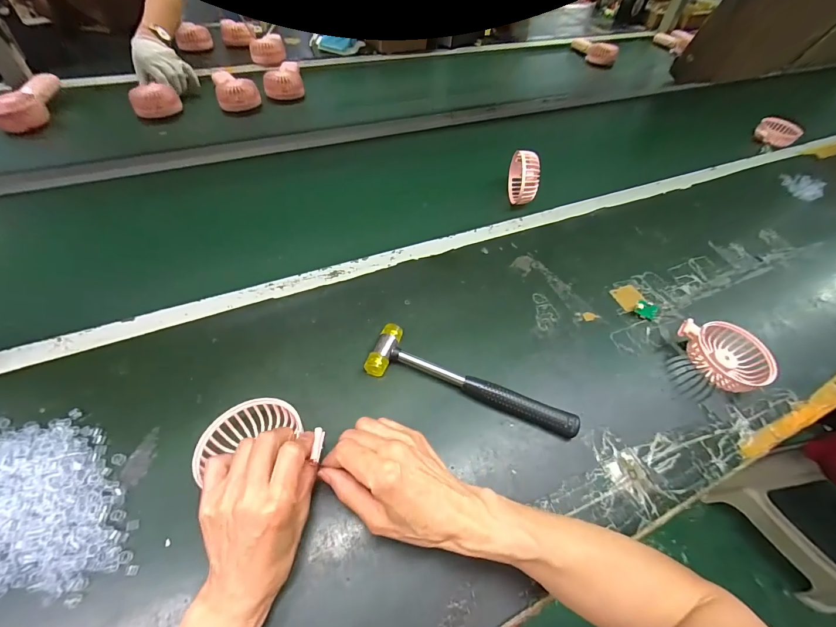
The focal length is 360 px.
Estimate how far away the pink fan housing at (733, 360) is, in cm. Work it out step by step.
Edge pixels: (690, 318), (760, 387)
Physical span ≈ 12.7 cm
Span in pixels = √((760 − 690)² + (387 − 318)²) = 98 px
Distance from the camera = focal length × physical span / span in pixels = 360 × 12.7 / 98 = 46.7 cm
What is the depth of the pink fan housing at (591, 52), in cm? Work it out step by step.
Edge pixels: (570, 46), (618, 54)
Physical span ≈ 15.4 cm
Span in pixels = √((618 − 570)² + (54 − 46)²) = 49 px
Distance from the camera = focal length × physical span / span in pixels = 360 × 15.4 / 49 = 113.1 cm
